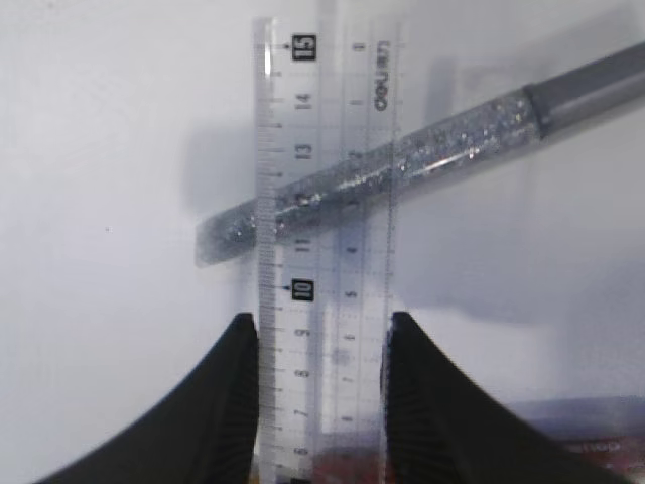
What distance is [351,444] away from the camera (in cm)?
11.5

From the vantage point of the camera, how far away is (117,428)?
16.9cm

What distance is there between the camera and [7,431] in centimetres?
17.9

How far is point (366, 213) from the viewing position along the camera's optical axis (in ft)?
0.338

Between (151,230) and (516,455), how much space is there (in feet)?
0.402

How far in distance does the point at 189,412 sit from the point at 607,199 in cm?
11.4

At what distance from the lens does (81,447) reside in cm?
17.4

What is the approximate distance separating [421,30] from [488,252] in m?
0.062

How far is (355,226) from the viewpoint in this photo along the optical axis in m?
0.104

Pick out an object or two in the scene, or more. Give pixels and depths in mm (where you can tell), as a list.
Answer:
- glitter pen (403, 161)
- ruler (323, 252): 104 mm

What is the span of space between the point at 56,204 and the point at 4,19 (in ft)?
0.191

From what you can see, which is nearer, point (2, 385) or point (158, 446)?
point (158, 446)

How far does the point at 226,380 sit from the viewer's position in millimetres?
86

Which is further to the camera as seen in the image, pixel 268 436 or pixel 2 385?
pixel 2 385

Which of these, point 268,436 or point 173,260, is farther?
point 173,260

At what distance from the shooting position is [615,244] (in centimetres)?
13.1

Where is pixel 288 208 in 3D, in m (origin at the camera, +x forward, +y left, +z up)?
(0.101, 0.007, 0.003)

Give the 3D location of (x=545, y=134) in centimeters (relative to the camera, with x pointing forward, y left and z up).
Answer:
(12.1, -5.4, 2.1)
